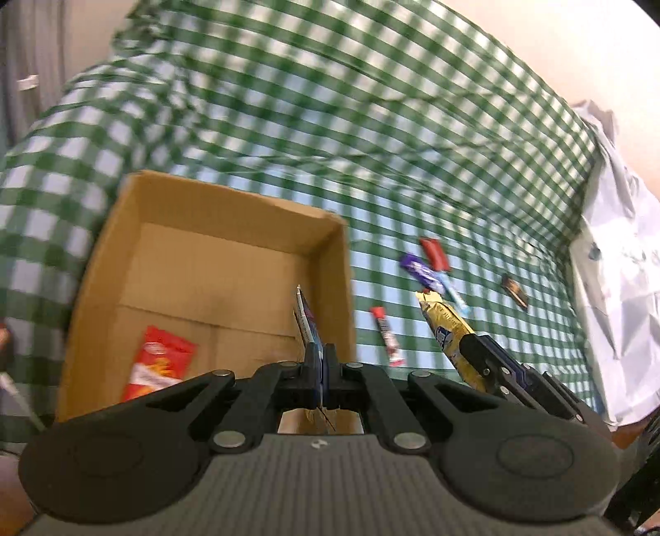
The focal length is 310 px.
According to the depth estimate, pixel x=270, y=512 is 1.5 inches from the camera.
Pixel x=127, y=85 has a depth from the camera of 12.9 inches.
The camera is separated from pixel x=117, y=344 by 11.8 inches.
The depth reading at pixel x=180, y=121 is 18.0 inches.
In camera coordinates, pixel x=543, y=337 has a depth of 25.6 inches.
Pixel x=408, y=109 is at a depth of 21.3 inches.
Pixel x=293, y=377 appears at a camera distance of 4.0 inches.
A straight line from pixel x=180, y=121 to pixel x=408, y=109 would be 17.4 inches long.
